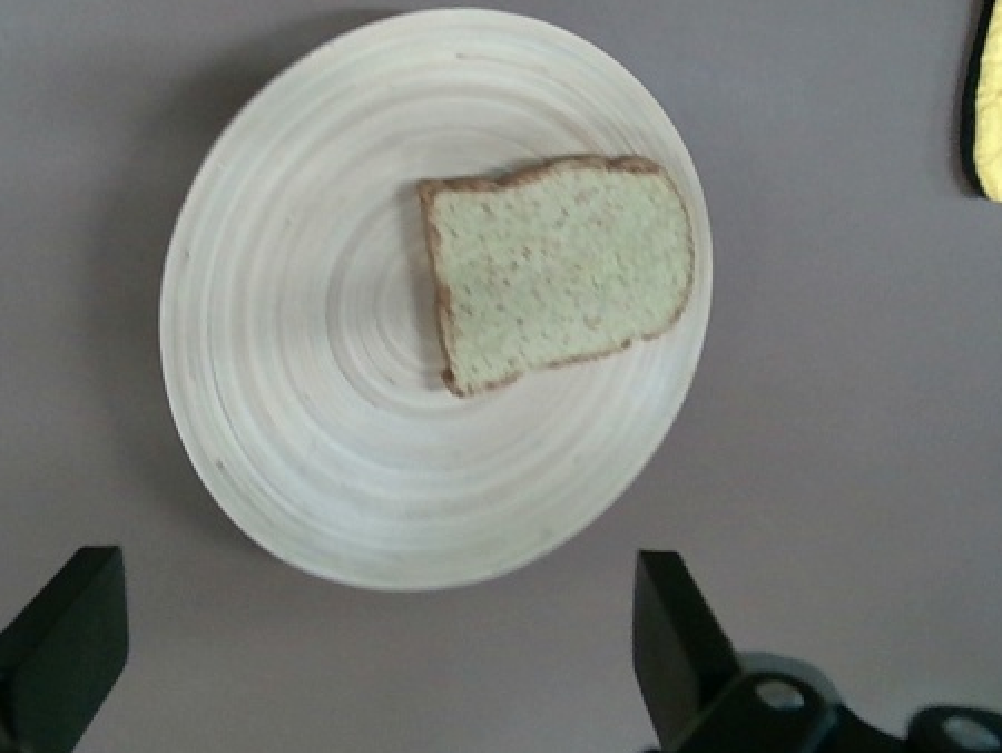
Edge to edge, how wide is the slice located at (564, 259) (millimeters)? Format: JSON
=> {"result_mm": 143}
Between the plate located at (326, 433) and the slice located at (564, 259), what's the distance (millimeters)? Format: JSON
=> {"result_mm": 155}
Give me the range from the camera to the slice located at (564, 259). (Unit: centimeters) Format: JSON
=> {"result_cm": 45.9}
